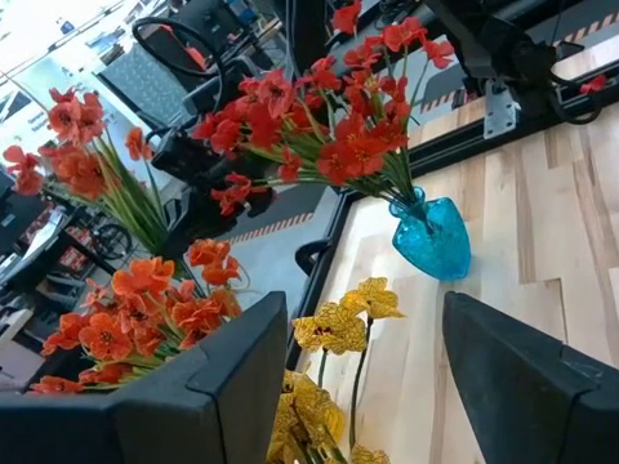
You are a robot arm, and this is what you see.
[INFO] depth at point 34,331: 2699 mm
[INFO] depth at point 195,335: 293 mm
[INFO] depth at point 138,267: 296 mm
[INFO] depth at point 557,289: 423 mm
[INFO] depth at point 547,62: 553 mm
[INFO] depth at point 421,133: 826 mm
